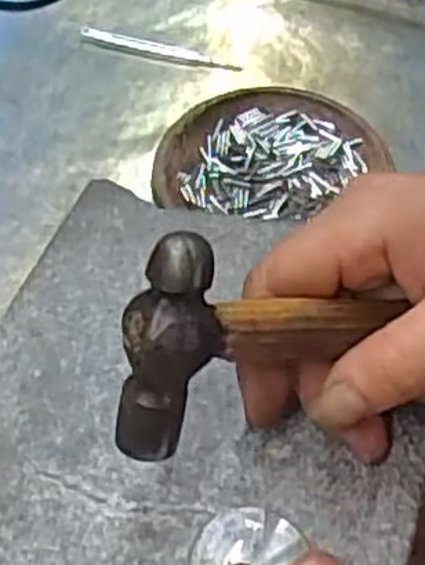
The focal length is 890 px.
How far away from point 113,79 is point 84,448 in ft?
0.798

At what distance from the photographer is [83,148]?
441 millimetres

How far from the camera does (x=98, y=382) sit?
30.4cm

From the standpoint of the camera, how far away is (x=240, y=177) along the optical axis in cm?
42.5

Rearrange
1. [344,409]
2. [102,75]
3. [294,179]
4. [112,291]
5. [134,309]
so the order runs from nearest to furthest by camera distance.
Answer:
1. [134,309]
2. [344,409]
3. [112,291]
4. [294,179]
5. [102,75]

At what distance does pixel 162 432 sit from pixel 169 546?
42mm

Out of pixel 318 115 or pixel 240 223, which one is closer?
pixel 240 223

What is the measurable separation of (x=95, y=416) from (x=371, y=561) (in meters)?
0.096

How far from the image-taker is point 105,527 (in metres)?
0.278

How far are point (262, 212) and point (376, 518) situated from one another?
0.170 m

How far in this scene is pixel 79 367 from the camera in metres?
0.307

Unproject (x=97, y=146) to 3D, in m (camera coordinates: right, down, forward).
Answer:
(-0.058, -0.068, 0.443)

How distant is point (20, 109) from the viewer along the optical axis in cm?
45.7

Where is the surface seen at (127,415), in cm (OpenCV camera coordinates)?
(-2.4, 3.7, 25.4)

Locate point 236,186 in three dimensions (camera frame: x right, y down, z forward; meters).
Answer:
(0.011, -0.046, 0.421)

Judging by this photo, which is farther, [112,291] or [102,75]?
[102,75]

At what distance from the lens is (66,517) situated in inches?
10.97

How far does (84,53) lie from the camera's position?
1.581 ft

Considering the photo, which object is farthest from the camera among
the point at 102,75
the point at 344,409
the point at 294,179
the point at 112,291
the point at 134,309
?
the point at 102,75

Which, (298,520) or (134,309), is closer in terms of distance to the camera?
(134,309)

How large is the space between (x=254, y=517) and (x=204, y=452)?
0.037m

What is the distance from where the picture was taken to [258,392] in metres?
0.271

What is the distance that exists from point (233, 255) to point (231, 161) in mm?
105
